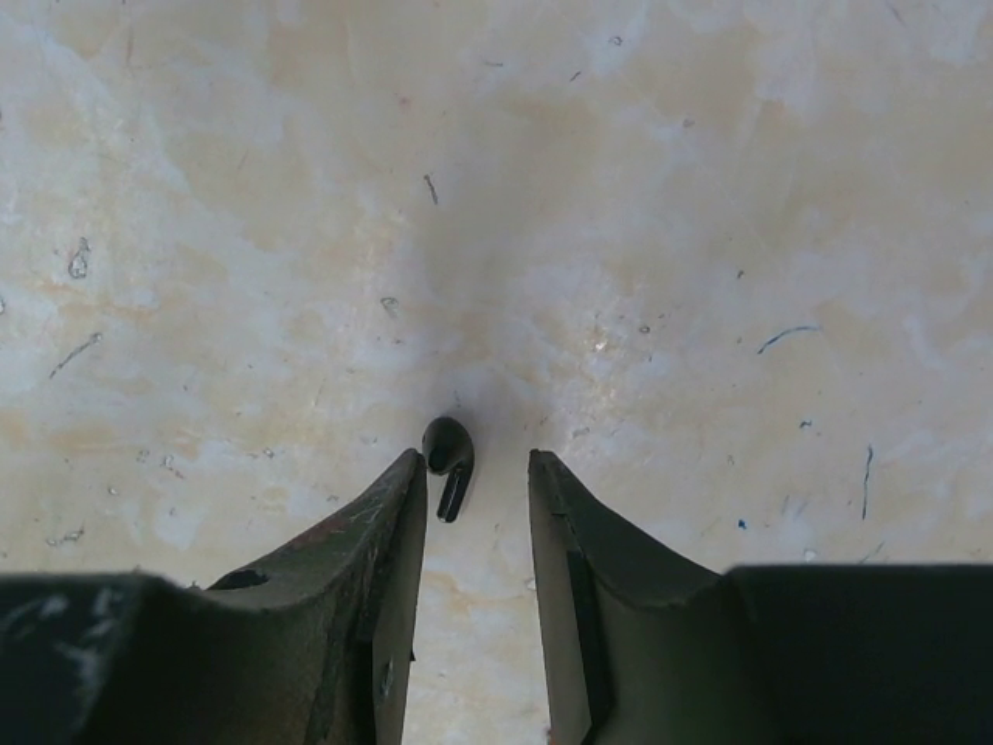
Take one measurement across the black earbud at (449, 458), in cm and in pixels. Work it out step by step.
True size: about 2.6 cm
Edges: (441, 418), (460, 503)
Size in the image = sqrt((460 - 441)^2 + (503 - 418)^2) = 87 px
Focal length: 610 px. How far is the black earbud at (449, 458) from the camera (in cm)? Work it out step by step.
Distance from the camera = focal length * true size / size in the image = 610 * 2.6 / 87 = 18.2 cm
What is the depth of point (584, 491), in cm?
11.3
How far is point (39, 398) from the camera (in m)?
0.16
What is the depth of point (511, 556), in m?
0.18
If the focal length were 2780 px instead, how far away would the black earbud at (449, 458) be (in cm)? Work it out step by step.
Distance from the camera = focal length * true size / size in the image = 2780 * 2.6 / 87 = 83.1 cm
